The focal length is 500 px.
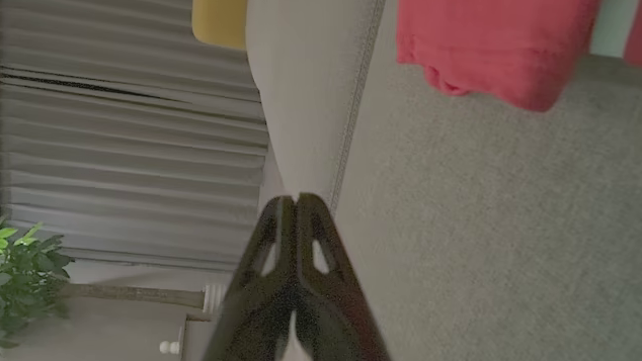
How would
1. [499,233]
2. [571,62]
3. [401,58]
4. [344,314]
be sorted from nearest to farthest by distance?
[344,314] → [571,62] → [499,233] → [401,58]

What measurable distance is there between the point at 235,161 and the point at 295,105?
10.705 feet

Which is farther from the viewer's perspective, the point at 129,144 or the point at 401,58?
the point at 129,144

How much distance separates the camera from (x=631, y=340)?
14.2 cm

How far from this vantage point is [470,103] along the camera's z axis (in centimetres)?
23.0

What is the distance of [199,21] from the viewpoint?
2.69 metres

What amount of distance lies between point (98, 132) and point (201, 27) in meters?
1.50

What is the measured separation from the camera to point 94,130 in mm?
3675

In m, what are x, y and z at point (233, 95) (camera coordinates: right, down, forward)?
(-0.666, -0.647, 3.743)

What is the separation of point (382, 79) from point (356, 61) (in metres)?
0.23

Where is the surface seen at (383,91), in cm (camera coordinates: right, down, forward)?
(4.3, -6.3, 35.2)

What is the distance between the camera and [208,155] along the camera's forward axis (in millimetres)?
3906

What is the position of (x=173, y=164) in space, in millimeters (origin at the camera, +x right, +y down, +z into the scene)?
(-1169, -129, 3890)

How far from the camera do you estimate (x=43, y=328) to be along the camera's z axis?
3.27m

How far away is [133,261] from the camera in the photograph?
13.626 feet

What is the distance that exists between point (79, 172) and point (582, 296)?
13.548 ft

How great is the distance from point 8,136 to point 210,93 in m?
1.54

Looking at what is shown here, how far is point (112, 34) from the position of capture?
3.42 meters

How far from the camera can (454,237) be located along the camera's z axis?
0.23 meters

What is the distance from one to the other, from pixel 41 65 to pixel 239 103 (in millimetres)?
1439

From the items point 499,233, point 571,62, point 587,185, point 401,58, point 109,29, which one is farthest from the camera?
point 109,29

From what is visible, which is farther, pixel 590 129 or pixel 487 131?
pixel 487 131

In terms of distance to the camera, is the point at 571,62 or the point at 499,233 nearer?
the point at 571,62
